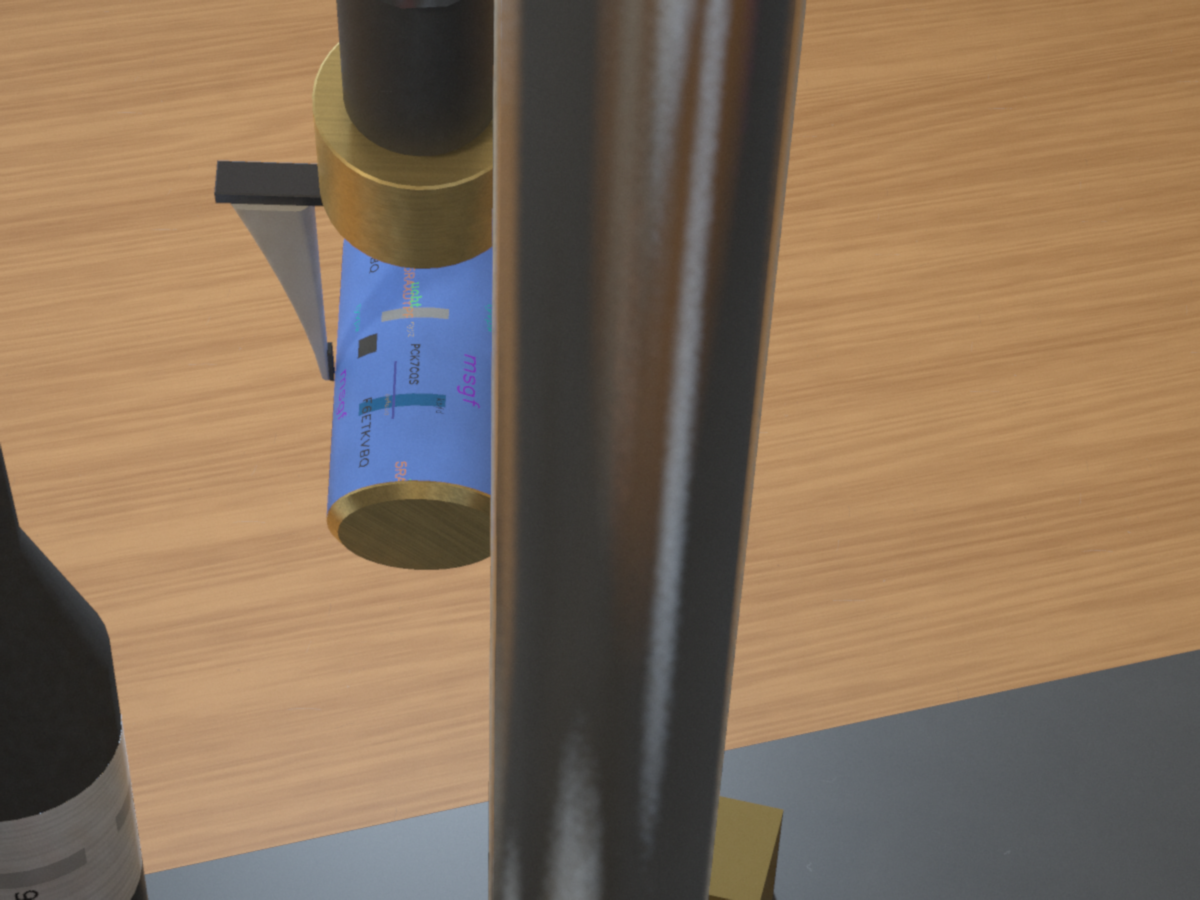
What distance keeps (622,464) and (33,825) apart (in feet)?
1.292

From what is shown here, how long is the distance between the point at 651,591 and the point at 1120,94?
2.268m

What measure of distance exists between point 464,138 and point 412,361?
0.483 feet

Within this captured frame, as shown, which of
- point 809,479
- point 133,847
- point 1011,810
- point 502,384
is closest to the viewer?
point 502,384

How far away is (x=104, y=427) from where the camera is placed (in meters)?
2.089

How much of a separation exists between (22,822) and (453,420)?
19.4 cm

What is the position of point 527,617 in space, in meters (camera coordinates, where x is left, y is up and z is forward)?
(0.014, -0.033, 0.459)

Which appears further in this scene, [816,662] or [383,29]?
[816,662]

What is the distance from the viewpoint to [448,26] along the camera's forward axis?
61.4 centimetres

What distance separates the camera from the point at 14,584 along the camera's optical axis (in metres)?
0.712

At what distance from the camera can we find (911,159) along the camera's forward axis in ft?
8.132

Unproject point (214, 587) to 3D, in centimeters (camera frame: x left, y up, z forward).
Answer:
(32.2, -11.5, 193.1)

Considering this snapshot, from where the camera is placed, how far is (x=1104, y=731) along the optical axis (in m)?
0.996

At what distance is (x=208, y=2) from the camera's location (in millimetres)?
2698

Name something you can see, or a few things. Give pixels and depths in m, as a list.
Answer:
- can (412, 413): 0.787 m

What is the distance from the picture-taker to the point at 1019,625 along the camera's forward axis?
75.76 inches

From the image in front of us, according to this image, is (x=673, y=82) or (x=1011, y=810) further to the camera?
(x=1011, y=810)

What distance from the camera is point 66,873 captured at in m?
0.769
